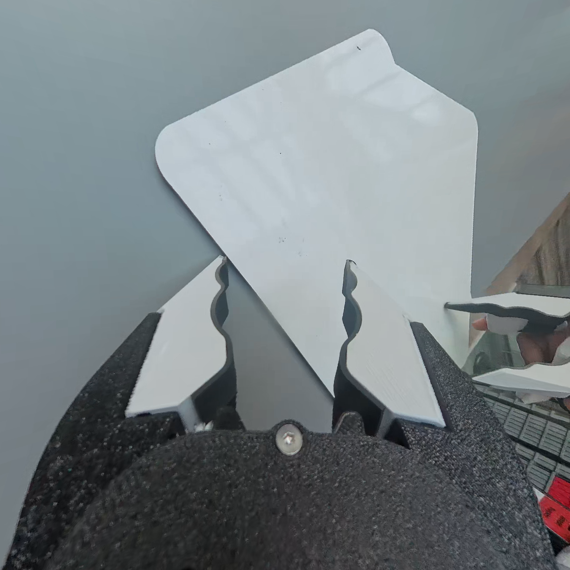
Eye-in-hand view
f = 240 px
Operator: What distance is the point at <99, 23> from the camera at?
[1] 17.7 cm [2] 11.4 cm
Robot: [2] 11.4 cm
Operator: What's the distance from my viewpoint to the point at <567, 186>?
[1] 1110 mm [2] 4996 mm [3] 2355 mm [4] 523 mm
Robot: [4] 523 mm
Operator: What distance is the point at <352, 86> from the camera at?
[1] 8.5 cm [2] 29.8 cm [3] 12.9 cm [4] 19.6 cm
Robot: [4] 19.6 cm
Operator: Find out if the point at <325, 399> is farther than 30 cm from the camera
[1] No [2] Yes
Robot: [1] No
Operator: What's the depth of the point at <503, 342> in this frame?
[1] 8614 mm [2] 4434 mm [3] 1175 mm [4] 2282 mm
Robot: [4] 2282 mm
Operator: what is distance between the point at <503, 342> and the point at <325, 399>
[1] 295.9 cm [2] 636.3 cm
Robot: [1] 295.9 cm
